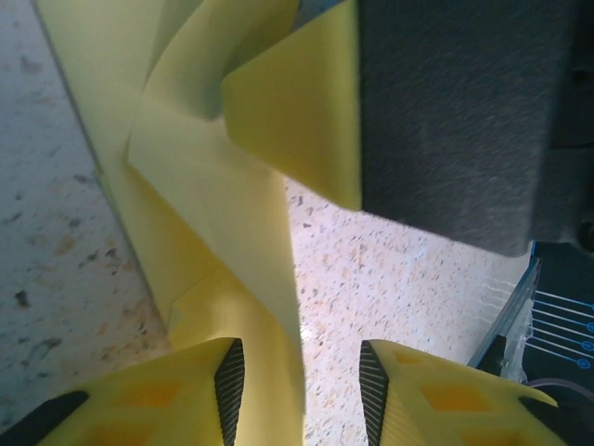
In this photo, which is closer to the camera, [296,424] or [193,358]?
[193,358]

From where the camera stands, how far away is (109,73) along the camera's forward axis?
73mm

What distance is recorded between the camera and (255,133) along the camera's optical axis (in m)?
0.078

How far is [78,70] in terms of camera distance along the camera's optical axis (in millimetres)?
69

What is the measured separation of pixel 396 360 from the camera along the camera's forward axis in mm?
76

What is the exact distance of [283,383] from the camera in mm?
136

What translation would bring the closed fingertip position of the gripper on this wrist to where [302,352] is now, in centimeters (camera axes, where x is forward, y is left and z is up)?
(4.9, -0.1, -1.7)

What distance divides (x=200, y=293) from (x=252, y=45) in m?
0.069

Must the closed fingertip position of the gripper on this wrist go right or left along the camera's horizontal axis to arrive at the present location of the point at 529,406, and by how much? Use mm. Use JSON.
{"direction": "right", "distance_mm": 37}

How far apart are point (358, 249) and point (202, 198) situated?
0.276 ft

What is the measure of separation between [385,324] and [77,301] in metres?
0.156

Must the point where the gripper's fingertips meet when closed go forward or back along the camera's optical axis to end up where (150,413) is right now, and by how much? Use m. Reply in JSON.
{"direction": "back", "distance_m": 0.036}

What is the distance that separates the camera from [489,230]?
64 mm

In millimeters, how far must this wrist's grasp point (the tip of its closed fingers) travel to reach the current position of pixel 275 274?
34

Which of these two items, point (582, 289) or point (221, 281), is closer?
point (221, 281)

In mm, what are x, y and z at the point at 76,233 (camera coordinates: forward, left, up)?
(74, 46, -2)

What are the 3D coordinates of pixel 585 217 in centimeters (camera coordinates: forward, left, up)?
(6.5, -5.3, 0.1)

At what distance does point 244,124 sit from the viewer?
0.262ft

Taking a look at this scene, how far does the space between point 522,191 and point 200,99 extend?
0.237 feet

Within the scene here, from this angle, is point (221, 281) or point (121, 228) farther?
point (221, 281)

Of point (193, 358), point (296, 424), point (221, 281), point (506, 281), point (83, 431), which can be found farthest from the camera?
point (506, 281)

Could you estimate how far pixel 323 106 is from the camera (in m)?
0.062

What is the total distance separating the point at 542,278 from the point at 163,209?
0.680 metres

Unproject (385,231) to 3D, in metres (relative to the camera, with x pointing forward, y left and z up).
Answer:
(0.174, -0.043, -0.004)

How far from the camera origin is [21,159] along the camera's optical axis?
0.213 ft

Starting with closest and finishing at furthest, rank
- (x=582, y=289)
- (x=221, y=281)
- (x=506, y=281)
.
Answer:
(x=221, y=281) < (x=506, y=281) < (x=582, y=289)
